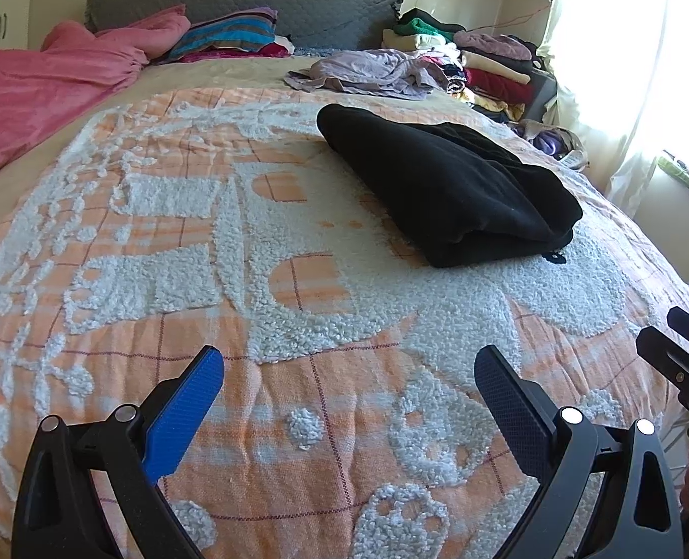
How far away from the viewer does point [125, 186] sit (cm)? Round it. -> about 24 cm
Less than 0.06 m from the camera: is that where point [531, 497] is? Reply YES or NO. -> NO
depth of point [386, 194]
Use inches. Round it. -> about 9 in
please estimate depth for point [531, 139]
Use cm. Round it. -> about 129 cm
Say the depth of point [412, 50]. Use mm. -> about 1365 mm
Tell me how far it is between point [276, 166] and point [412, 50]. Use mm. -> about 1643 mm
